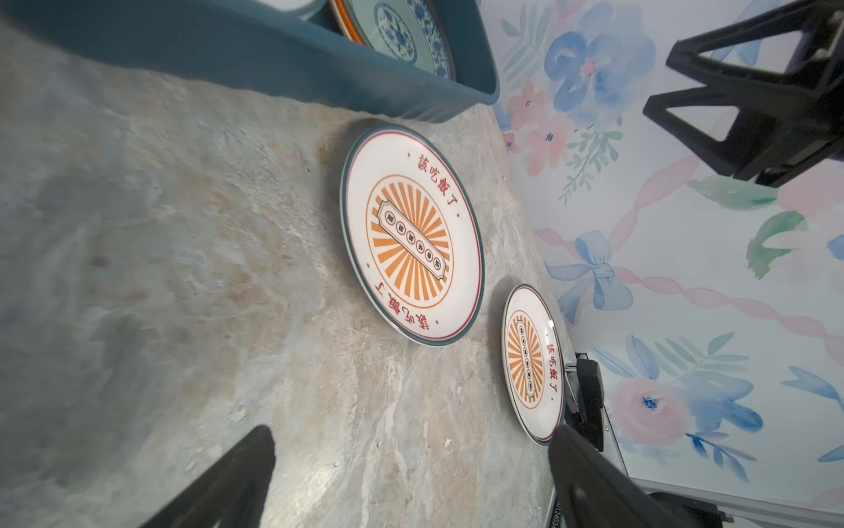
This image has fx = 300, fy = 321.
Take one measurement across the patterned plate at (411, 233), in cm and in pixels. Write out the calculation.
Actual span ~ 17.6 cm
Edges: (376, 128), (448, 343)
Span in the image = sqrt((448 - 376)**2 + (343 - 128)**2) = 227 px
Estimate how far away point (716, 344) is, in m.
0.467
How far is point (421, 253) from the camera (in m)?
0.267
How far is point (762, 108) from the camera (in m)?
0.175
